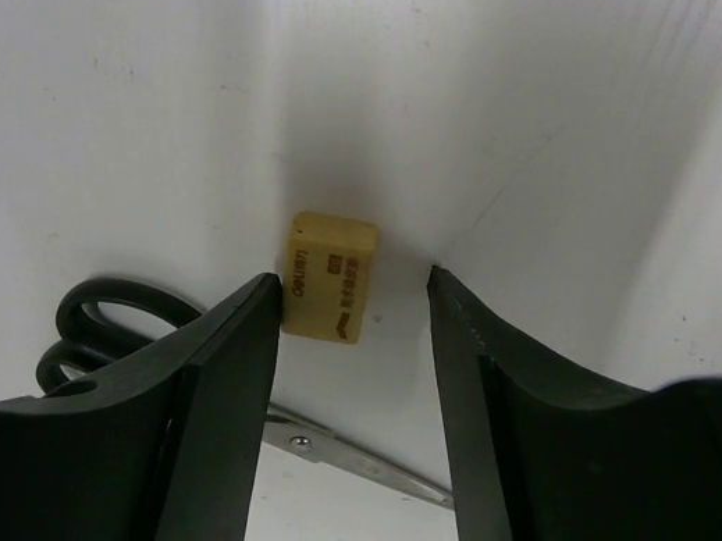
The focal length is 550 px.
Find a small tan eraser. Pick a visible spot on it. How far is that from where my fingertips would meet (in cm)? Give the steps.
Where the fingertips would meet: at (354, 282), depth ≈ 14.9 cm
Small tan eraser: at (330, 255), depth ≈ 13.4 cm
Forward = object depth - fingertip depth = 13.4 - 14.9 = -1.5 cm
Right of the fingertips ≈ -0.5 cm
Down from the fingertips ≈ -0.9 cm
Straight-line distance = √(forward² + right² + down²) = √((-1.5)² + (-0.5)² + (-0.9)²) = 1.8 cm
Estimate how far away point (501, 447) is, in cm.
6.6
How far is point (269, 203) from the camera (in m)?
0.144
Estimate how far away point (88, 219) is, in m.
0.152
